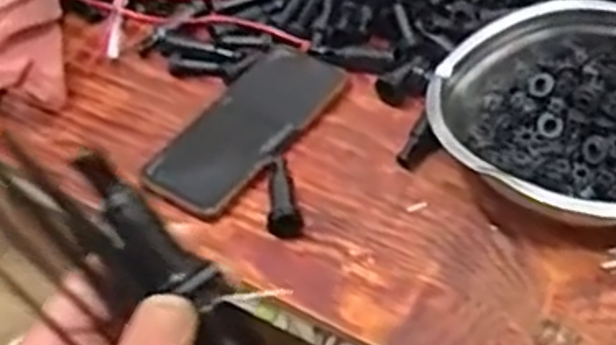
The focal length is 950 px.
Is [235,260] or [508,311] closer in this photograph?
[508,311]

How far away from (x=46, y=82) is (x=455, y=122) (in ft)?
1.08

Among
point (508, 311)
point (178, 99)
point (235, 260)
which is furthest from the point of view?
point (178, 99)

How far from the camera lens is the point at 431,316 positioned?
1.997ft

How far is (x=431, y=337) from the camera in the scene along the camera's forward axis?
0.60 m

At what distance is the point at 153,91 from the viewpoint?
81.0cm

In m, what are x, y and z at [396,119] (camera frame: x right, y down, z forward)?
(0.069, -0.041, 0.733)

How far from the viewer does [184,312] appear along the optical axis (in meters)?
0.38

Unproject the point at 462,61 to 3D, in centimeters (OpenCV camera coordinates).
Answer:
(11.3, -8.1, 68.9)

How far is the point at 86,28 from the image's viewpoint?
87.9 centimetres

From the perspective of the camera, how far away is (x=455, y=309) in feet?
2.00

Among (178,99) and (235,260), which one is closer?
(235,260)

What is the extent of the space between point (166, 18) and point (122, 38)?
4.0cm

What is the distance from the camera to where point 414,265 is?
0.64 m

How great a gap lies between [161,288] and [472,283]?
29.1 cm

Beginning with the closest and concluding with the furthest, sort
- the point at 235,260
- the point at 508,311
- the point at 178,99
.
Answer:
the point at 508,311 < the point at 235,260 < the point at 178,99

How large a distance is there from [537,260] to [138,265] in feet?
1.07

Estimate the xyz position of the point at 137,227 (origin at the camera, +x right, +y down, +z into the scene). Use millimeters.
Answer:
(-62, 21, 372)

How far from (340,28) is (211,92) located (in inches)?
4.57

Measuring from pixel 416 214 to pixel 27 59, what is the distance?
0.34m

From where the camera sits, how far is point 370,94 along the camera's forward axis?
75.2cm

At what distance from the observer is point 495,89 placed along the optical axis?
708mm
